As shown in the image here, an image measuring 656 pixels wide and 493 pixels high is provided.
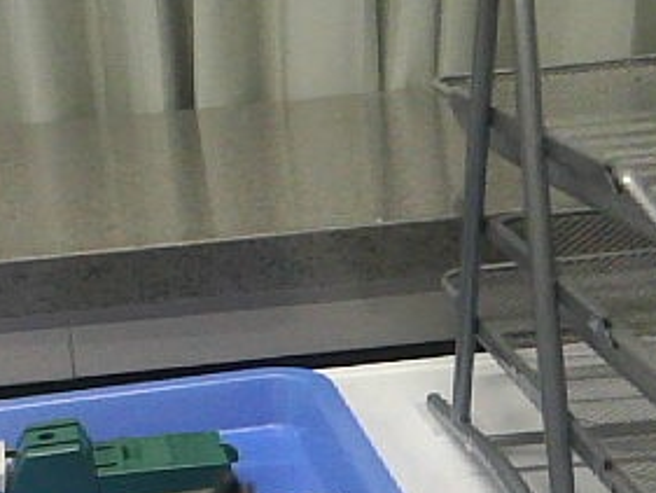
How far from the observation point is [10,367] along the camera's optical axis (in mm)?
740

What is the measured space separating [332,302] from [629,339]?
0.36 metres

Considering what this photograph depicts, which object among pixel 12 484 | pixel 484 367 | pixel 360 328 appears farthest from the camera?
pixel 360 328

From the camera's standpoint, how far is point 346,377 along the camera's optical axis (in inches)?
29.38

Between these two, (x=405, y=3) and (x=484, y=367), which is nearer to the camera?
(x=484, y=367)

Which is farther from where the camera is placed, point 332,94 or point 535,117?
point 332,94

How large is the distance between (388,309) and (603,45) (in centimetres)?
72.0

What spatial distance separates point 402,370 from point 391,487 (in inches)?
8.69

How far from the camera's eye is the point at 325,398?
0.64 m

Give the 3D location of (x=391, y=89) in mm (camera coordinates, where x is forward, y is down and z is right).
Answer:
(1343, -178, 71)

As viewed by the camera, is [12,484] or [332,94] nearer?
[12,484]

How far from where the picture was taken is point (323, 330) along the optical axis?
0.77 m

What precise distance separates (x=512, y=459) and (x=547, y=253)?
17.2cm

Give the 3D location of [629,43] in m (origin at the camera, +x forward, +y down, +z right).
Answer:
(1.366, -0.228, 0.337)

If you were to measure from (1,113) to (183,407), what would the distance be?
0.76 m

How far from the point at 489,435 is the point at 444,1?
0.80 m

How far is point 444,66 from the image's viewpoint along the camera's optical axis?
1349 millimetres

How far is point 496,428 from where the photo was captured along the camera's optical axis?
640 millimetres

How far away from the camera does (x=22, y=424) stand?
643mm

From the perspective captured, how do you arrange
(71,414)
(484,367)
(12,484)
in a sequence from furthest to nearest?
(484,367)
(71,414)
(12,484)

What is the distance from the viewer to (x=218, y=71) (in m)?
1.32

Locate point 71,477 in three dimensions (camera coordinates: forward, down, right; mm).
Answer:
(545, 113, -125)

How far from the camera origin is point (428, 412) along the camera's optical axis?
687 mm
